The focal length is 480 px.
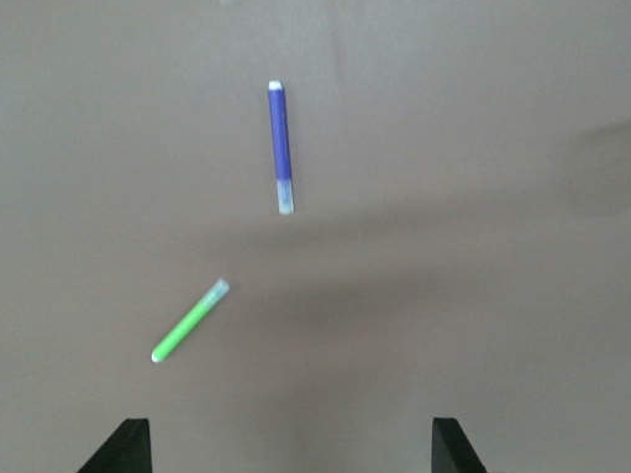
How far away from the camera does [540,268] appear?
0.518 meters

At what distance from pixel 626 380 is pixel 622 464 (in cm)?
12.1

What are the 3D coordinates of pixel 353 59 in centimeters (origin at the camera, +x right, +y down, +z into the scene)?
(3.8, -17.3, 47.3)

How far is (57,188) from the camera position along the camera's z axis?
52.6cm

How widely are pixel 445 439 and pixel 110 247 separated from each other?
1.611ft

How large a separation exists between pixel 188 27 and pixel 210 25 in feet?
0.073

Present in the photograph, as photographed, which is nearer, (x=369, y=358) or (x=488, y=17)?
(x=488, y=17)

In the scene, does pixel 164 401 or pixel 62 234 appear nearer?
pixel 62 234

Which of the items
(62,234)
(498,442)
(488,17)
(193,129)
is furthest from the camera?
(498,442)

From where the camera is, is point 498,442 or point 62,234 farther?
point 498,442

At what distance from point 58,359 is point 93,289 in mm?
111

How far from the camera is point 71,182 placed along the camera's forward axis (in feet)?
1.718

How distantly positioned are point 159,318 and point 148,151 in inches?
7.61

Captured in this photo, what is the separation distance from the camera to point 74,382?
1.948ft

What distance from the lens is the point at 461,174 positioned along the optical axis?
19.55 inches

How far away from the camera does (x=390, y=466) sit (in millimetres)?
601

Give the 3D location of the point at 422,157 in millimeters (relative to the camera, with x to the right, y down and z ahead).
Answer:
(111, -81, 494)

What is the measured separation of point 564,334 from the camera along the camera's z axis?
538 millimetres

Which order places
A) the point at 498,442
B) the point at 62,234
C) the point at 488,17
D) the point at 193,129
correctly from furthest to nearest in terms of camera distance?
1. the point at 498,442
2. the point at 62,234
3. the point at 193,129
4. the point at 488,17

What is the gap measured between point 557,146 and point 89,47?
48.3 centimetres

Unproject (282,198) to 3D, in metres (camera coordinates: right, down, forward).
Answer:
(-0.035, -0.041, 0.512)

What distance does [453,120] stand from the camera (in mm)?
482

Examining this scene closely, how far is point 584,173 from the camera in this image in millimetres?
489
